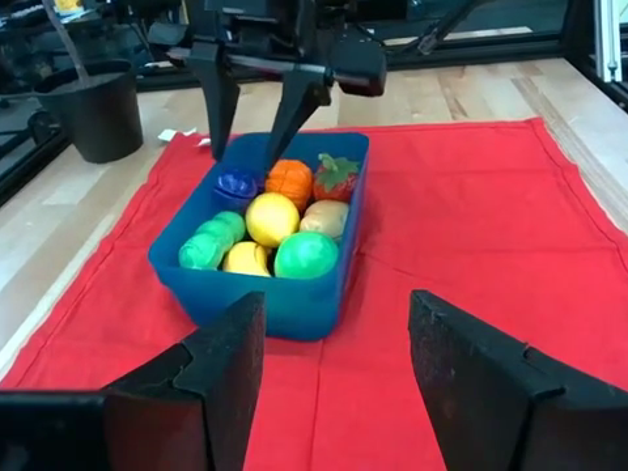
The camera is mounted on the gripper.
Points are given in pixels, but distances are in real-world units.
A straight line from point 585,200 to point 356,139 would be 8.0 inches long.
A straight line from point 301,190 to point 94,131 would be 11.8 inches long.
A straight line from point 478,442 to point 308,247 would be 8.7 inches long.
